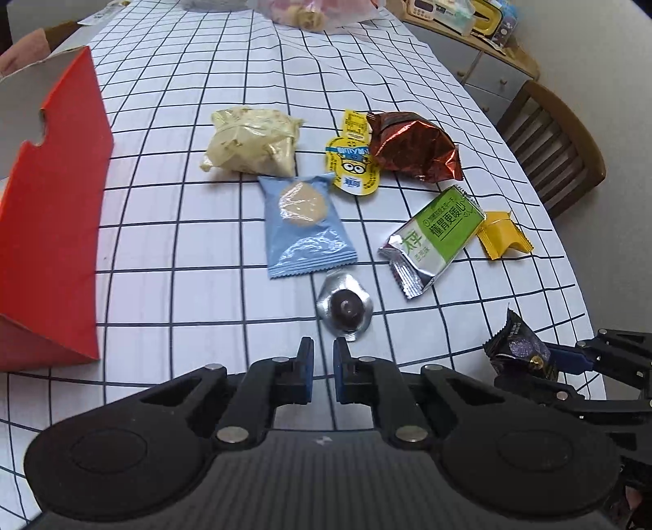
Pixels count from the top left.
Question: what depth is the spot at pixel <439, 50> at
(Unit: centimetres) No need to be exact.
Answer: about 64 cm

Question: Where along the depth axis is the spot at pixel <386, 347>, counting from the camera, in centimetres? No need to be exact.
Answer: about 19 cm

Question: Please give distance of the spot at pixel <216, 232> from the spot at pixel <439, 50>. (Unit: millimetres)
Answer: about 833 mm

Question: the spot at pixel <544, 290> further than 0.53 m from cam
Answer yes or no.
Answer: no

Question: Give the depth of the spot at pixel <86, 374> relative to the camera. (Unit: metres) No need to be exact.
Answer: about 0.14 m

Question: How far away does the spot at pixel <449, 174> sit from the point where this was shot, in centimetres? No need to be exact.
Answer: about 23 cm

